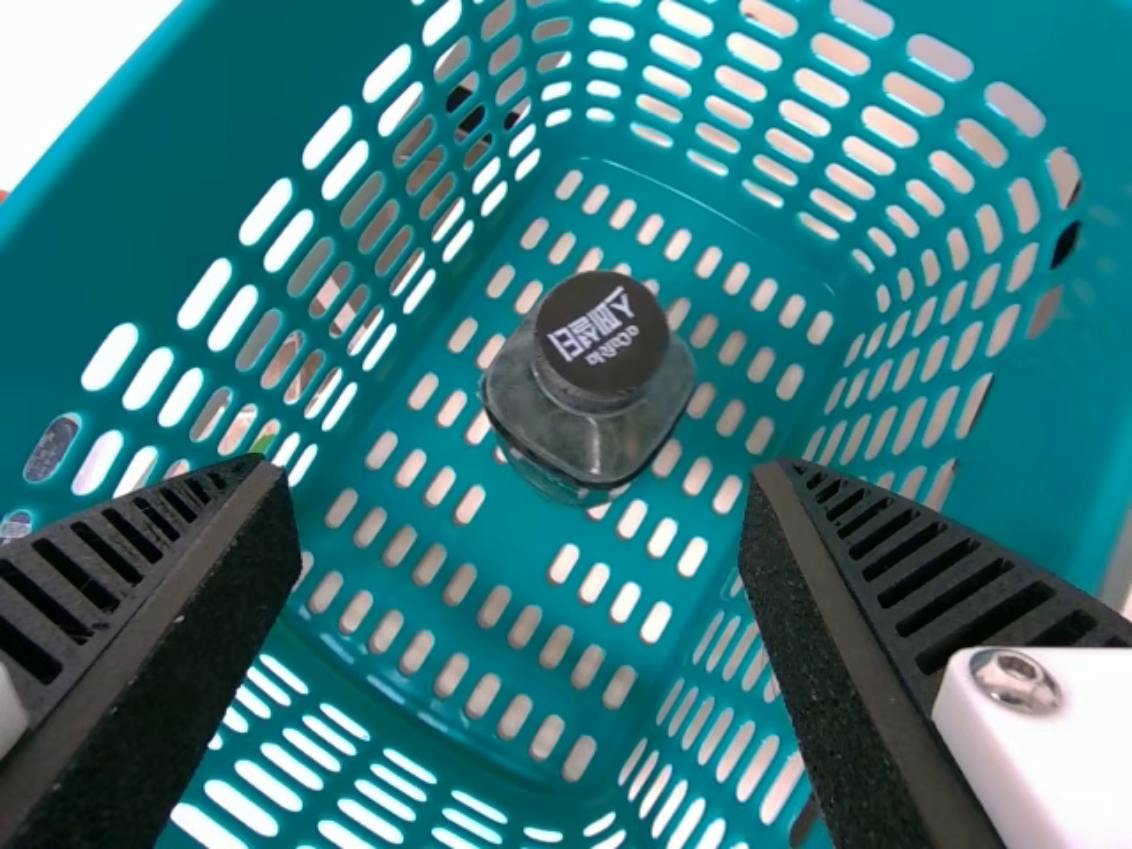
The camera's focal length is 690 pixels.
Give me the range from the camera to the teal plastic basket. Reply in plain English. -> The depth is 33.7 centimetres.
